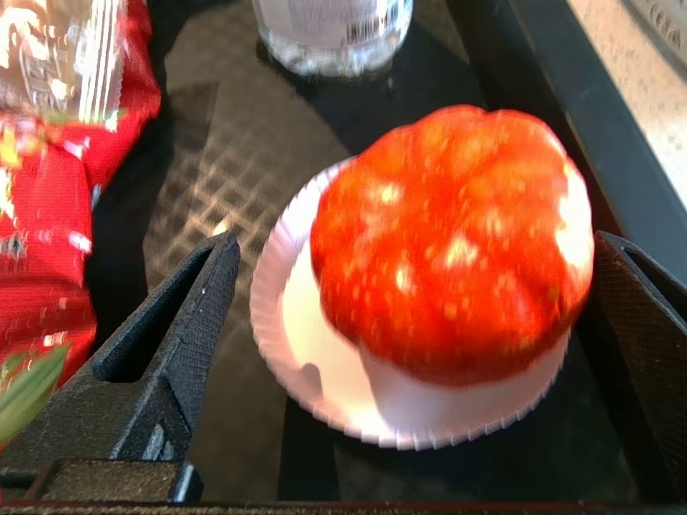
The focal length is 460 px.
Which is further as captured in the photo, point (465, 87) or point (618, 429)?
point (465, 87)

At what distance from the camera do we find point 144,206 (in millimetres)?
179

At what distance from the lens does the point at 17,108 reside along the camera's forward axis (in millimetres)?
157

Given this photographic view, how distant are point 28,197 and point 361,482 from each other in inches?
5.06

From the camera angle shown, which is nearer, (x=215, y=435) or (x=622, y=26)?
(x=215, y=435)

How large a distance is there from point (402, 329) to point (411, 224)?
24 millimetres

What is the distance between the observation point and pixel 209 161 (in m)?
0.187

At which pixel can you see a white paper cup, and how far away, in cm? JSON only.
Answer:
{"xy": [319, 358], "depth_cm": 14.3}

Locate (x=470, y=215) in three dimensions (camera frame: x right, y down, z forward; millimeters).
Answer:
(28, -9, 101)

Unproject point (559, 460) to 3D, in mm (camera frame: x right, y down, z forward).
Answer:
(67, 63, 139)

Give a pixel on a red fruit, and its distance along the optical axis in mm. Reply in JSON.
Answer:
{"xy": [451, 239], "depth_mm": 101}

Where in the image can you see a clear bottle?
(333, 33)

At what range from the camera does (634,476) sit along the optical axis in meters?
0.136

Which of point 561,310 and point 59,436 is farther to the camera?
point 561,310

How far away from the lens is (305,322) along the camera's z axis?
14.9 centimetres

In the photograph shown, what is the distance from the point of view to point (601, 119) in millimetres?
153

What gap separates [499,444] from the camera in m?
0.141

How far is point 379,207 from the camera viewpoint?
0.366 feet

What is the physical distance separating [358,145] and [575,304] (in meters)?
0.115

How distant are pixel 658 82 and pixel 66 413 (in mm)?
242
